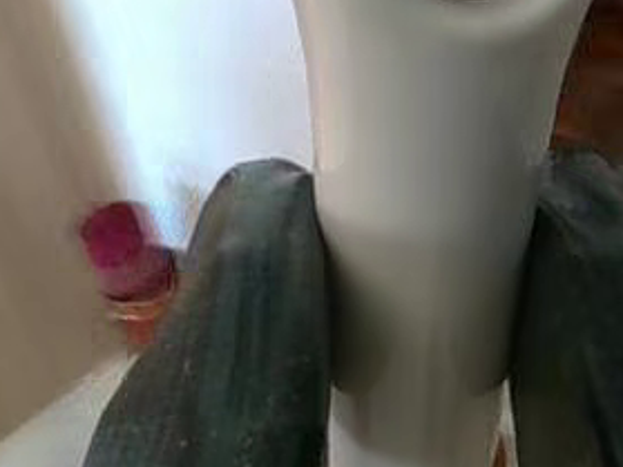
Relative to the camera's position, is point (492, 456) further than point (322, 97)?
Yes

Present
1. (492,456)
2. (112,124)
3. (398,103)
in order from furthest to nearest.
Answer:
(112,124) → (492,456) → (398,103)

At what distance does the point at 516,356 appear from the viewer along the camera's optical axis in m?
0.09

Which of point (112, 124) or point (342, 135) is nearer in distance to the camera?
point (342, 135)

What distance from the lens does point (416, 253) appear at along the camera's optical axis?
78 mm

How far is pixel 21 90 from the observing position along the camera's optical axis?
0.99 m

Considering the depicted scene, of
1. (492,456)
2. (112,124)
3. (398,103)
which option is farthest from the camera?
(112,124)

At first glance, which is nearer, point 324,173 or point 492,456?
point 324,173

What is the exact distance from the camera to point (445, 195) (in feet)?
0.24

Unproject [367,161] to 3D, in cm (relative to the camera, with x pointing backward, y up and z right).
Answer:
(-7.4, 0.6, 0.5)

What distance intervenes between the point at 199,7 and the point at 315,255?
775 millimetres

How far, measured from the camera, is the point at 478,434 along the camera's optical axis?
0.10 meters

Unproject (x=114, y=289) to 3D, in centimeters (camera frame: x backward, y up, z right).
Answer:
(-96.8, -5.7, -20.4)

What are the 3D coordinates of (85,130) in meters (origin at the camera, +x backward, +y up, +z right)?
(-1.078, 0.122, -0.265)

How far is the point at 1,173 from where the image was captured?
1016 mm

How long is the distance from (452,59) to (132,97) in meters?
0.97

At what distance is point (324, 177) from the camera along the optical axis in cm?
7.9

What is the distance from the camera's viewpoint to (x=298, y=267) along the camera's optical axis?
0.242ft

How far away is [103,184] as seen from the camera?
1.13 m

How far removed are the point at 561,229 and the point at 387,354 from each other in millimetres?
20
